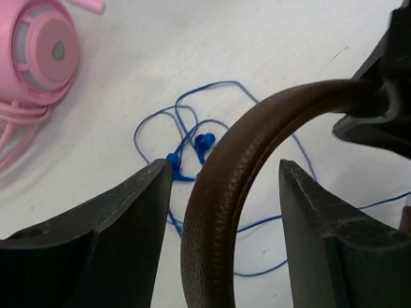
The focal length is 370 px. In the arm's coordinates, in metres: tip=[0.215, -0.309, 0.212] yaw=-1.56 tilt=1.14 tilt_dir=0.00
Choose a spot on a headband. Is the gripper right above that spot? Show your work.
Headband: pixel (226, 208)
Where the gripper would land: (223, 167)
Offset right in the image: about 0.003 m
Offset up in the image: about -0.017 m
Image right, in the arm's axes = (cos(yaw), sin(yaw)) = (cos(-1.56), sin(-1.56)) = (0.011, -1.000)
Image up, in the arm's axes = (-sin(yaw), cos(yaw)) = (1.000, 0.011)
Move = offset right * image right + offset up * image up = 0.003 * (0.011, -1.000) + (-0.017) * (1.000, 0.011) = (-0.017, -0.003) m
Goal = tip + move = (0.215, -0.309) + (-0.017, -0.003) = (0.198, -0.312) m
Length of the move = sqrt((-0.017)^2 + (-0.003)^2) = 0.017 m
Lined up (within 0.02 m)? 0.017 < 0.02, so yes
